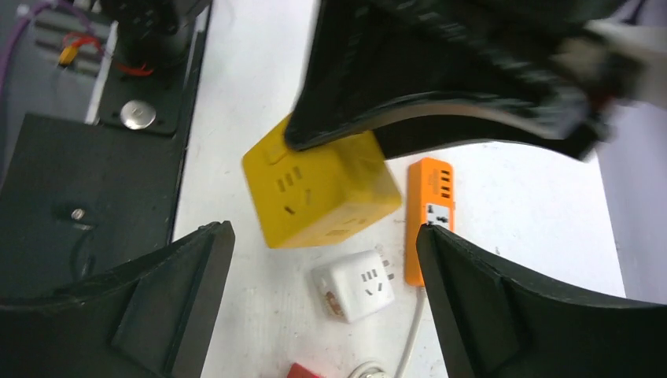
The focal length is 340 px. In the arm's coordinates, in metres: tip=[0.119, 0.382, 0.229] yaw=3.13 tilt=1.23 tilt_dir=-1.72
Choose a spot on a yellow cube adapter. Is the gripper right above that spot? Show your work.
Yellow cube adapter: pixel (322, 188)
Where the gripper would land: (304, 240)
Gap right in the image ≈ 0.001 m
Gap up in the image ≈ 0.020 m
Image right, in the arm's axes = (cos(yaw), sin(yaw)) = (cos(3.13), sin(3.13)) = (-1.000, 0.012)
Image up, in the arm's axes = (-sin(yaw), cos(yaw)) = (-0.012, -1.000)
Move = gap right * image right + gap up * image up = 0.001 * (-1.000, 0.012) + 0.020 * (-0.012, -1.000) = (-0.001, -0.020) m
Goal = tip + move = (0.119, 0.382) + (-0.001, -0.020) = (0.118, 0.362) m
Distance to move = sqrt((-0.001)^2 + (-0.020)^2) = 0.02002 m
Lined up (within 0.02 m)? 0.02002 >= 0.02, so no
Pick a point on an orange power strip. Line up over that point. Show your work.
Orange power strip: pixel (429, 209)
Where the gripper would land: (304, 240)
Gap right in the image ≈ 0.208 m
Gap up in the image ≈ 0.079 m
Image right, in the arm's axes = (cos(yaw), sin(yaw)) = (cos(3.13), sin(3.13)) = (-1.000, 0.012)
Image up, in the arm's axes = (-sin(yaw), cos(yaw)) = (-0.012, -1.000)
Move = gap right * image right + gap up * image up = 0.208 * (-1.000, 0.012) + 0.079 * (-0.012, -1.000) = (-0.209, -0.077) m
Goal = tip + move = (0.119, 0.382) + (-0.209, -0.077) = (-0.090, 0.305) m
Distance to move = sqrt((-0.209)^2 + (-0.077)^2) = 0.223 m
Already lined up (within 0.02 m)? 0.223 >= 0.02, so no
